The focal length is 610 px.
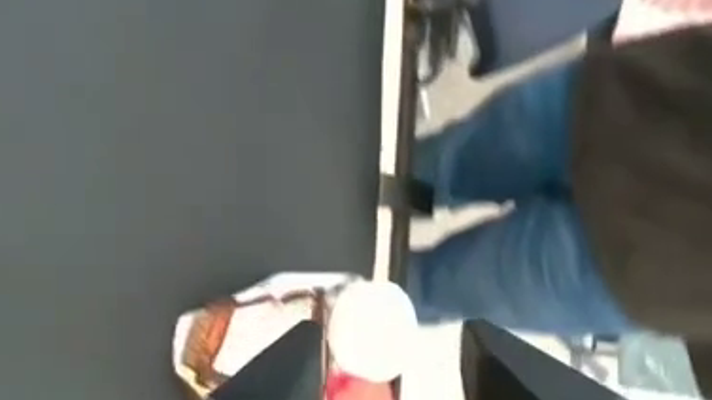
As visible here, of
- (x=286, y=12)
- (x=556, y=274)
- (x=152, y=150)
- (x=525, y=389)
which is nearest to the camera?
(x=525, y=389)

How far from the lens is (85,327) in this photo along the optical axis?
0.299 meters

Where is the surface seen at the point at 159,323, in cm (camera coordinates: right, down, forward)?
(-10.7, 6.7, 32.4)

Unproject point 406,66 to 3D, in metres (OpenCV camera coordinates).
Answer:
(0.037, -0.097, 0.463)

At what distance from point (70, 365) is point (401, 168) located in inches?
10.16

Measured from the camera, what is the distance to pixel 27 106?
291mm

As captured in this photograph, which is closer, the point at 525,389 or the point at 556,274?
the point at 525,389

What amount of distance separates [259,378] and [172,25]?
1.005ft

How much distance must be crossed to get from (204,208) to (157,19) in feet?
0.350

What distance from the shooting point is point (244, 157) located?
369 millimetres

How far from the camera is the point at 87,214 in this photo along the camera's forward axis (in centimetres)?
30.5

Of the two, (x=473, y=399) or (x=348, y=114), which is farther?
(x=348, y=114)

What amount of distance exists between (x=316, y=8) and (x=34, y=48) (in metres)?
0.182

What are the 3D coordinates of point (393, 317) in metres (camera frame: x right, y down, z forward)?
(0.018, 0.057, 0.292)

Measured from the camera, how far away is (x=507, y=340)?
0.093 meters

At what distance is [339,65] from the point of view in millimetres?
424

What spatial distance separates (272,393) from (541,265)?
24.90 inches

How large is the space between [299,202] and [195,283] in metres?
0.088

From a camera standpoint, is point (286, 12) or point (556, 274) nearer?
point (286, 12)

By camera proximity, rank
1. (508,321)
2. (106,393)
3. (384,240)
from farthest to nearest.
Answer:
(508,321) > (384,240) > (106,393)

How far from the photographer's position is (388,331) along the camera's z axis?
11.31 inches

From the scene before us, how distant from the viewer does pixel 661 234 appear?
0.571m

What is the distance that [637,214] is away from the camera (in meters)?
0.589
